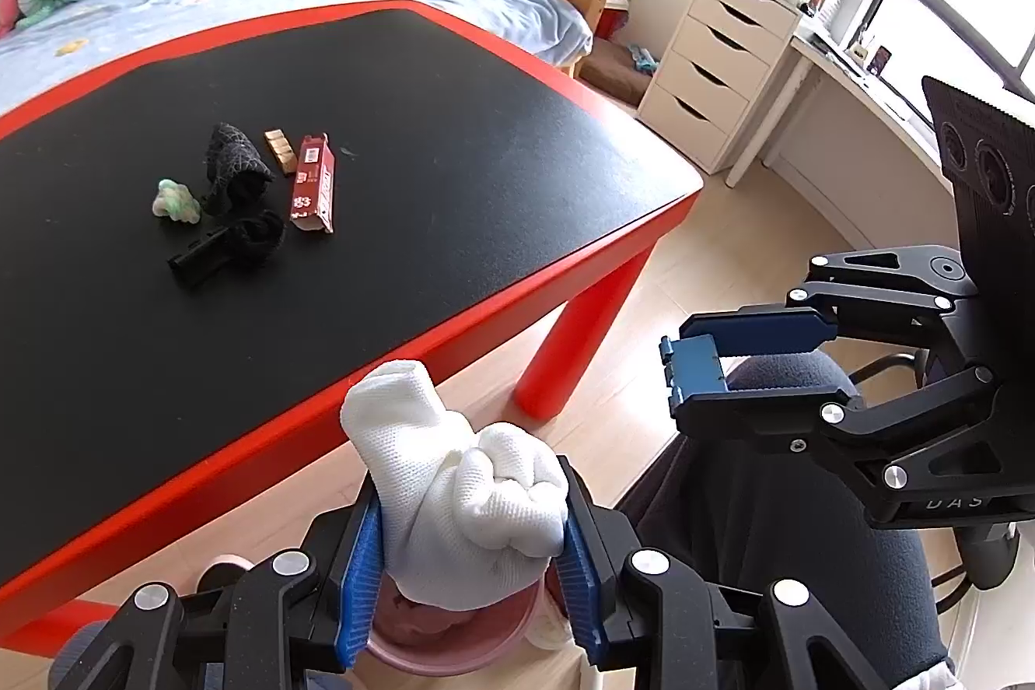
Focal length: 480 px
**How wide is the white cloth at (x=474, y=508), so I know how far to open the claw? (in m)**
0.038 m

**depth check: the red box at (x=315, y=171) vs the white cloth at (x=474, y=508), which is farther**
The red box

